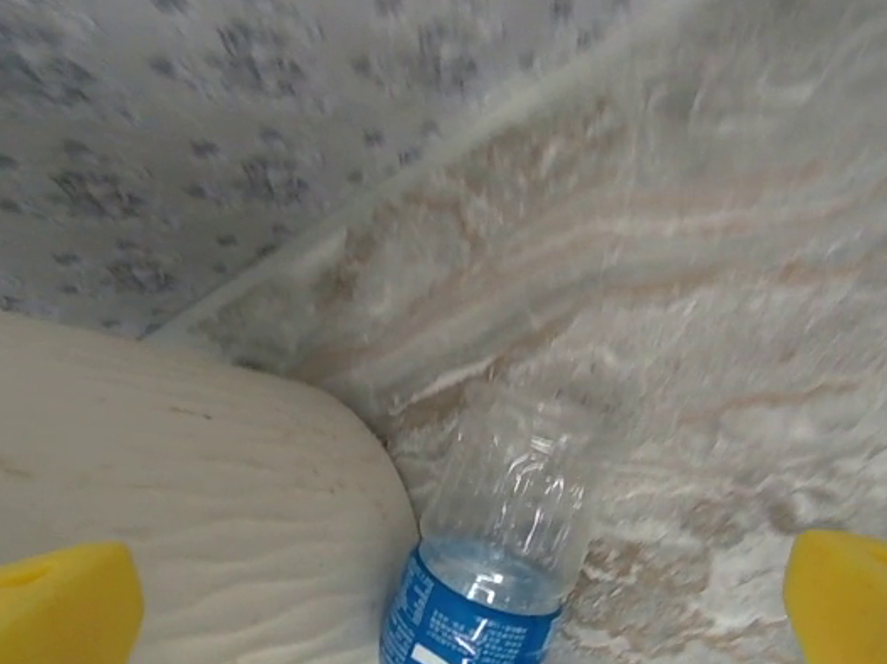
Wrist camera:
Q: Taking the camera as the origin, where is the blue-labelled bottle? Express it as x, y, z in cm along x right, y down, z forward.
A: (1.4, 9.4, 24.9)
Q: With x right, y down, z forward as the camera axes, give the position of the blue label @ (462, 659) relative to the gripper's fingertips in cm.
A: (0.1, 8.4, 13.6)
